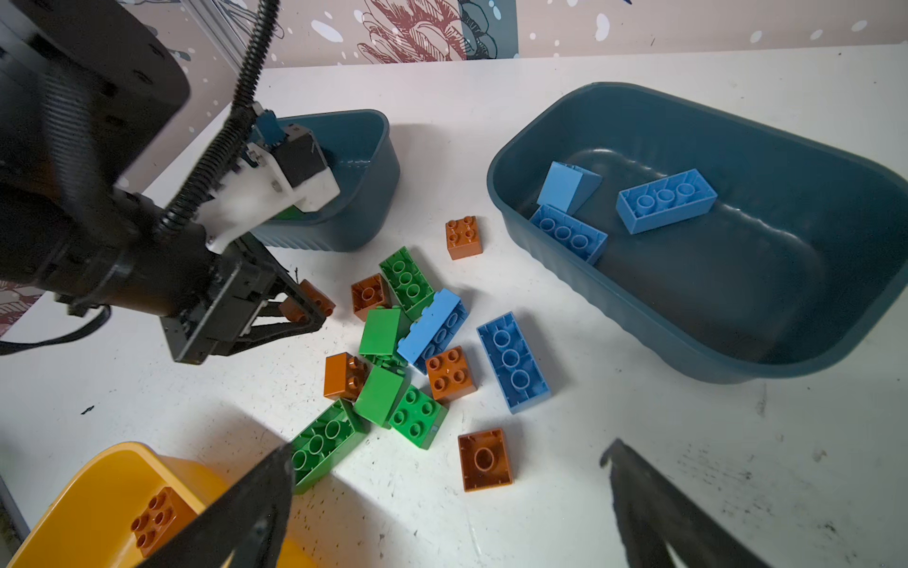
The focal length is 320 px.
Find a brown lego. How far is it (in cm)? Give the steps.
Pixel: (484, 462)
Edges: (461, 464), (507, 456)
Apparent span = √((507 − 461)² + (464 − 456)²) = 47 px
Physical span ≈ 3.1 cm
Depth = focal length × physical span ÷ apparent span = 320 × 3.1 ÷ 47 = 21.1 cm
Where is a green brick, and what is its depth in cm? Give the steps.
Pixel: (329, 439)
Edges: (305, 429), (336, 463)
Apparent span = √((336 − 305)² + (463 − 429)²) = 46 px
Physical span ≈ 3.7 cm
Depth = focal length × physical span ÷ apparent span = 320 × 3.7 ÷ 46 = 25.7 cm
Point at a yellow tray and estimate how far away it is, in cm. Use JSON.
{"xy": [80, 535], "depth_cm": 24.5}
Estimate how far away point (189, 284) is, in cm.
18.6
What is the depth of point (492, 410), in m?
0.25
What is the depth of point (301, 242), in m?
0.36
